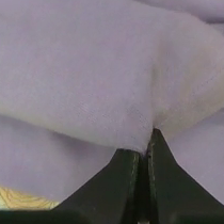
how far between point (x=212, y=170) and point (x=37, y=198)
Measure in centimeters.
9.8
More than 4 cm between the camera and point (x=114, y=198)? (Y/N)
Y
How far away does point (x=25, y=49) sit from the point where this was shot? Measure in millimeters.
188
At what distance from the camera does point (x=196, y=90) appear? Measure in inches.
7.5
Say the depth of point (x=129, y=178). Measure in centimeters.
9.9
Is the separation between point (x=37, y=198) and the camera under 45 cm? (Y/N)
Y
